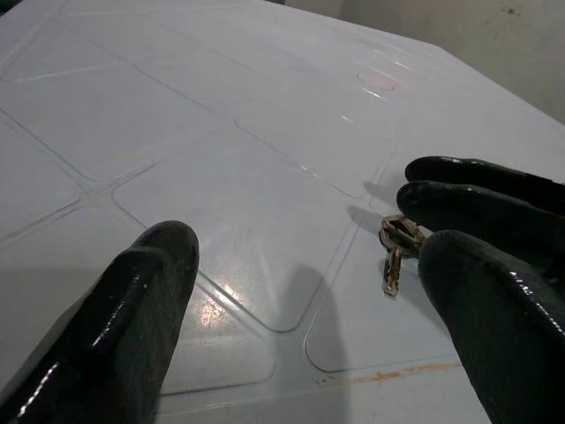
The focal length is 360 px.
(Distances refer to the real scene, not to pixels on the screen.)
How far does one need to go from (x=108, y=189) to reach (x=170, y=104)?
0.338ft

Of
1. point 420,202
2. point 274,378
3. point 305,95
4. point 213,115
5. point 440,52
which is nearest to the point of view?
point 274,378

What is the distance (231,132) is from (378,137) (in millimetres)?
129

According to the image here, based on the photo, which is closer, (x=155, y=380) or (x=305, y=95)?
(x=155, y=380)

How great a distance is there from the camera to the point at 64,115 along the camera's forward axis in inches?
7.65

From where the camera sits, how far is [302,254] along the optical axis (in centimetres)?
16.1

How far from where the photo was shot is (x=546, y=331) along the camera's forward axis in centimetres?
6.0

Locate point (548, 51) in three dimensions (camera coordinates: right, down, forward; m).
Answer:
(0.611, -0.372, 0.831)

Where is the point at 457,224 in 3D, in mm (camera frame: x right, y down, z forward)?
(79, 6, 165)

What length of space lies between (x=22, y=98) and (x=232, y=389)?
19.5cm

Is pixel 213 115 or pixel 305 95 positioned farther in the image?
pixel 305 95

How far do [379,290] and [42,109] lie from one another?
0.198 meters

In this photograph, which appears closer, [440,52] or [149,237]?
[149,237]

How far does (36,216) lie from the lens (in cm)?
13.5

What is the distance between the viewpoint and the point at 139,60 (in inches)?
11.28

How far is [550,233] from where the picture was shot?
5.69 inches

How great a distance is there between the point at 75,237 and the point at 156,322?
0.082 metres

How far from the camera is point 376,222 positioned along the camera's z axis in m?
0.198

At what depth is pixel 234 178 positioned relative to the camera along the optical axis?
192 mm

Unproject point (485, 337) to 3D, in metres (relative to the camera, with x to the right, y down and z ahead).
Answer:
(0.041, 0.026, 0.072)

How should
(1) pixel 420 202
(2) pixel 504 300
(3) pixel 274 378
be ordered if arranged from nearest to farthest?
(2) pixel 504 300
(3) pixel 274 378
(1) pixel 420 202

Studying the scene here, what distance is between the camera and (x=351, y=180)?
0.228m

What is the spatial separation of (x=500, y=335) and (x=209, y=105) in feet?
0.759
